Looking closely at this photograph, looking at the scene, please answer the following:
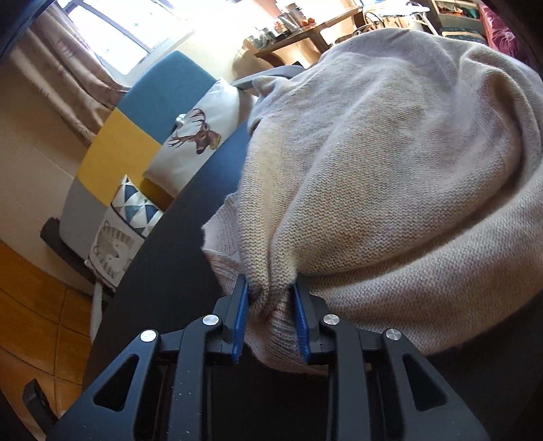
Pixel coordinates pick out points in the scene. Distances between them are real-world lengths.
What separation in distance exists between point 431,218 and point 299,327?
0.274 feet

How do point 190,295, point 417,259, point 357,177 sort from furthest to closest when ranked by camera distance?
point 190,295 > point 357,177 > point 417,259

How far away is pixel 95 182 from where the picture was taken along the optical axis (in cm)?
68.6

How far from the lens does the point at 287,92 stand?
0.23 metres

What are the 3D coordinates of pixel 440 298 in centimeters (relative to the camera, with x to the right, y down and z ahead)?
(7.9, 3.4, 6.7)

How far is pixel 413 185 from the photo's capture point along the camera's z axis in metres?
0.10

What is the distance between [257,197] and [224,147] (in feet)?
0.89

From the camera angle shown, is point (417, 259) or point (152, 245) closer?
point (417, 259)

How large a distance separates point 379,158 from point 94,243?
3.470 feet

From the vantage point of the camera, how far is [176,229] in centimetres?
31.0

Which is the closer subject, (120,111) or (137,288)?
(137,288)

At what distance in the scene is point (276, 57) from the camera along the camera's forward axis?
0.94m

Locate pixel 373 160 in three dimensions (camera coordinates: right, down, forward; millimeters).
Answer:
(66, -41, 115)

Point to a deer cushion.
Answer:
[197,136]

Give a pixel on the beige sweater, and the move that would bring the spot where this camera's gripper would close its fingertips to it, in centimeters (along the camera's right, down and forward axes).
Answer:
[390,176], offset (7.3, -6.6, -2.1)

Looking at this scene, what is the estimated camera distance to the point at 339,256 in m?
0.10

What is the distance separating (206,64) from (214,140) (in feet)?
2.21

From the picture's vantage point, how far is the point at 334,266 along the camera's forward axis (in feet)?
0.35

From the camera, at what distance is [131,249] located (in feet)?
2.37
